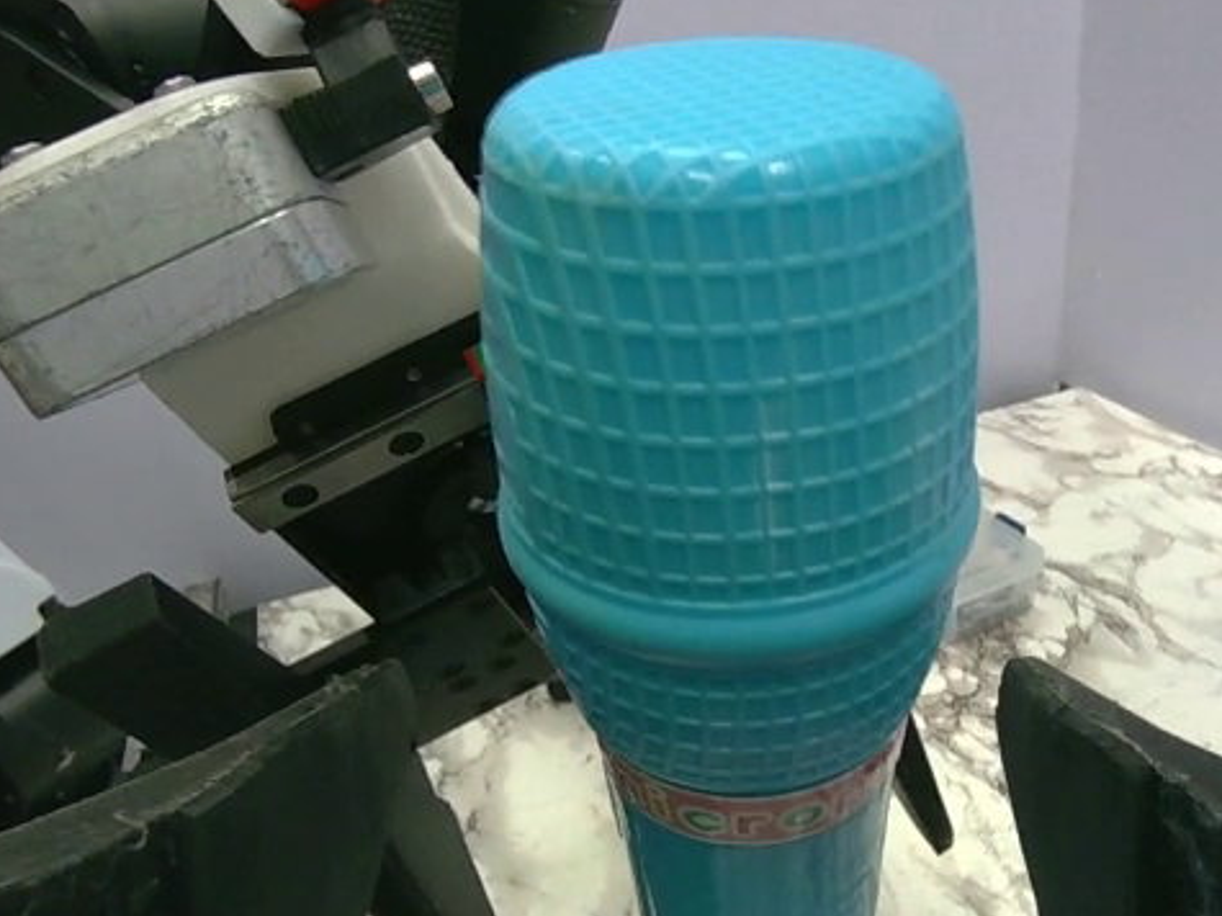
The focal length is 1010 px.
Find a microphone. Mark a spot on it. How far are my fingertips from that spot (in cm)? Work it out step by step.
Where the fingertips would meet: at (698, 685), depth ≈ 14.9 cm
Microphone: at (726, 243), depth ≈ 6.7 cm
Forward = object depth - fingertip depth = 6.7 - 14.9 = -8.2 cm
Right of the fingertips ≈ 0.5 cm
Down from the fingertips ≈ -4.0 cm
Total distance = √(forward² + right² + down²) = √((-8.2)² + 0.5² + (-4.0)²) = 9.1 cm
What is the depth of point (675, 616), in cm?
8.0
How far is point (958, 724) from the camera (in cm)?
54.0
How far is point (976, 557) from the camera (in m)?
0.62
